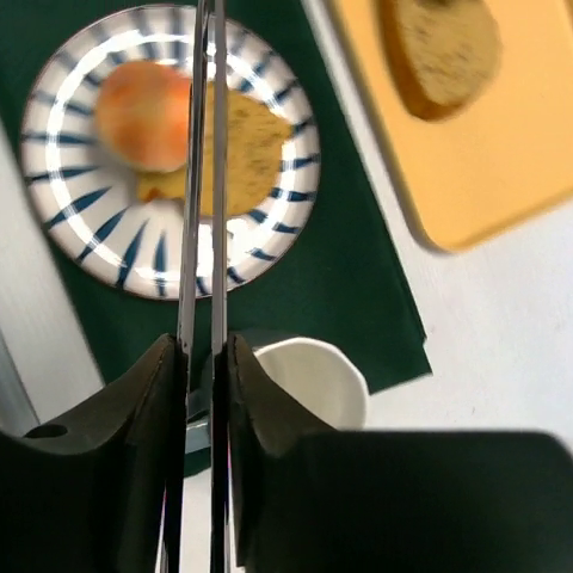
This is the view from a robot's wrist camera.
**Question:** lateral offset of the striped plate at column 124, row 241 from the gripper fingers, in mm? A rough figure will do.
**Answer:** 62 mm to the left.

**Question:** What's the remaining forward stroke to the striped plate, in mm? A rough figure will do.
**Answer:** 149 mm.

